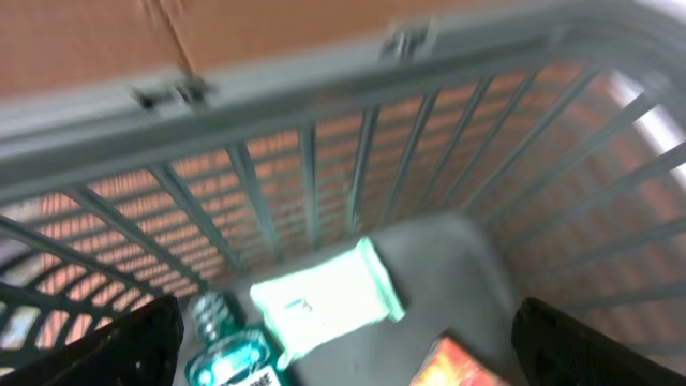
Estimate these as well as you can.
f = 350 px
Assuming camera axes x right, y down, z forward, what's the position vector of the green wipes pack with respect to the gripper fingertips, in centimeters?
(-0.7, 5.9, 21.8)
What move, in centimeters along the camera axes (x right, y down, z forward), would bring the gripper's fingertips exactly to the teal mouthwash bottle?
(-8.8, 10.4, 19.0)
